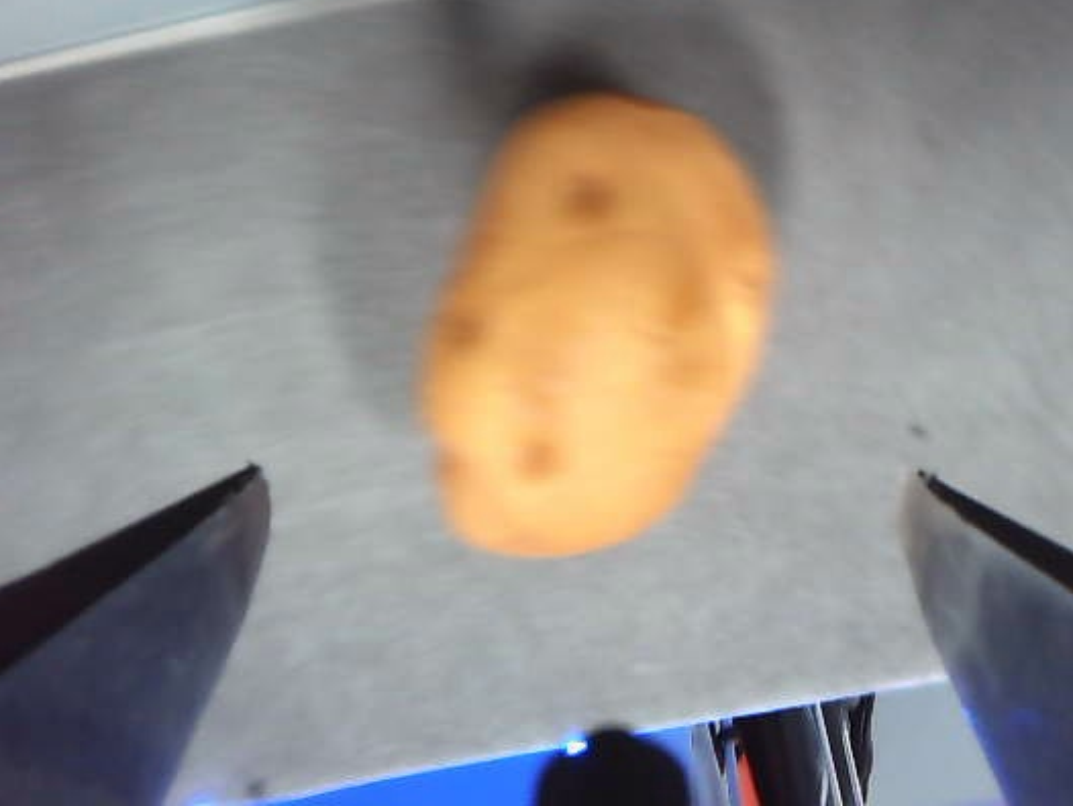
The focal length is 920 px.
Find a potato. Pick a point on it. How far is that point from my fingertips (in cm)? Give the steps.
Where the fingertips would meet: at (600, 490), depth ≈ 13.4 cm
Potato: at (598, 321), depth ≈ 17.4 cm
Ahead = object depth − fingertip depth = 17.4 − 13.4 = 4.0 cm
Right of the fingertips ≈ 0.0 cm
Down from the fingertips ≈ -2.4 cm
Total distance = √(ahead² + right² + down²) = √(4.0² + 0.0² + (-2.4)²) = 4.7 cm
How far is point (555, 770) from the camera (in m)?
0.256
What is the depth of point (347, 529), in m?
0.239
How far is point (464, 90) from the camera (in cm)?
20.5
